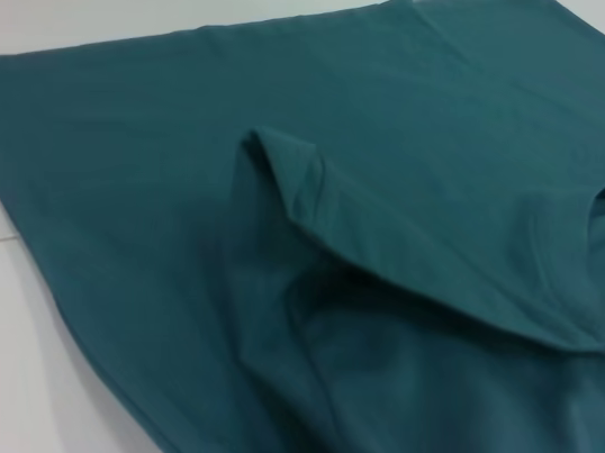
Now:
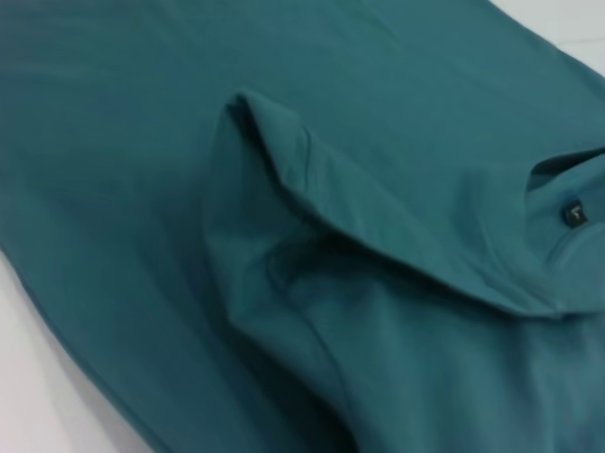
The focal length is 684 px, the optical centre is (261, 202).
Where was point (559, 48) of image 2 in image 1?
out of view
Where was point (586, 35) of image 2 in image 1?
out of view
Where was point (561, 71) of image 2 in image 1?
out of view
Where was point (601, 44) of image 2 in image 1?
out of view
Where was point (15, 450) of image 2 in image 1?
out of view
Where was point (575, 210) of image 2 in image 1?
out of view
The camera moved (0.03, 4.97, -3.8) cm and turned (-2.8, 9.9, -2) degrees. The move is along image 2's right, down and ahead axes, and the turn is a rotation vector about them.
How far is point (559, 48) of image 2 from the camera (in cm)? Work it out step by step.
Same point in image 1: out of view, so can't triangulate
Estimated depth ≈ 61.9 cm
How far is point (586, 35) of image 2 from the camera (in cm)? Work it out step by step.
Same point in image 1: out of view, so can't triangulate
Estimated depth ≈ 67.6 cm
